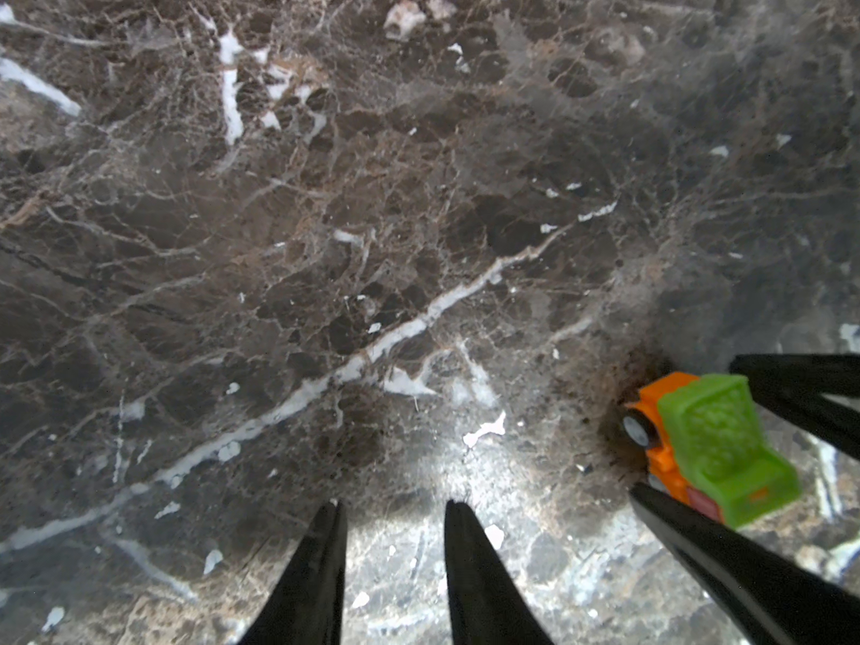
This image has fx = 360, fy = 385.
(1) Please report the distance between the lens and the orange-and-green toy truck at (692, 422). A rough figure will do.
Solution: 4 inches
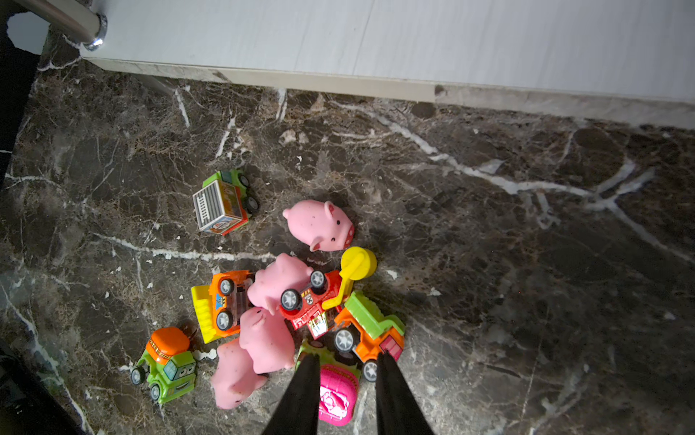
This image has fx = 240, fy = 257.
(2) Please report the distance between the lens and the pig at (319, 224). A rough figure will do.
Solution: 6 inches
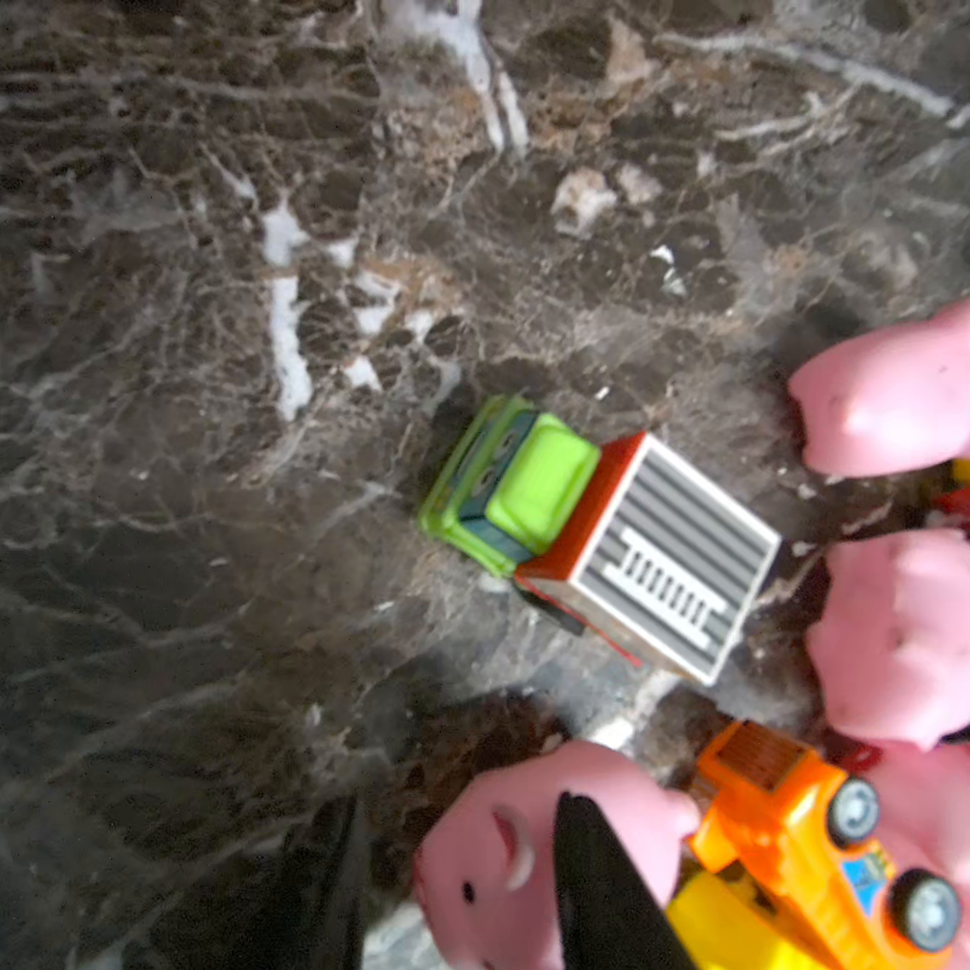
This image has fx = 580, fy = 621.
(3) Please report the distance between the lens and the pink pig at (897, 395). A rough figure will do.
Solution: 5 inches
